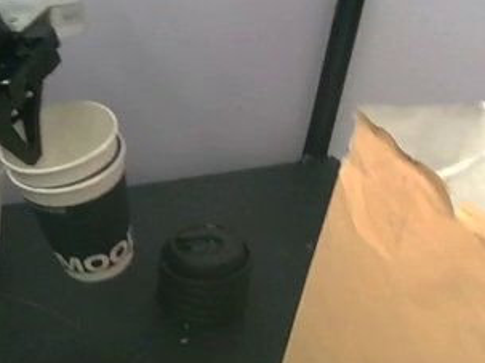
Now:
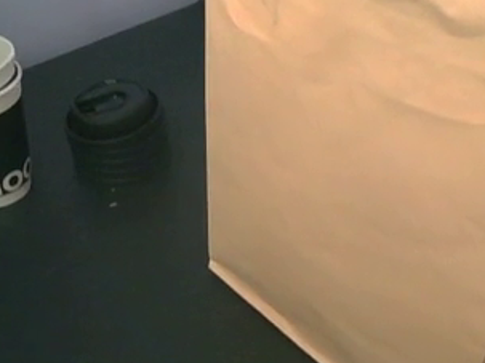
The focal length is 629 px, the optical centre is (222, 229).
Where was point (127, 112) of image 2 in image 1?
[220, 259]
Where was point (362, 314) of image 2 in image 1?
out of view
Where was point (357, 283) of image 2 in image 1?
out of view
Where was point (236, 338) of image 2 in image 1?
out of view
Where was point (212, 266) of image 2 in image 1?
out of view
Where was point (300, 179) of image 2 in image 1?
out of view
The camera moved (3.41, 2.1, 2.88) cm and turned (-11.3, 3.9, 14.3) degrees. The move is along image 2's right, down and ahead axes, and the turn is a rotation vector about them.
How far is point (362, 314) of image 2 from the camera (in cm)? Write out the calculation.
Same point in image 1: out of view, so can't triangulate
Depth by eye ≈ 34.6 cm
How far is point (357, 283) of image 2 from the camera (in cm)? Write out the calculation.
Same point in image 1: out of view, so can't triangulate
Depth by eye ≈ 33.6 cm
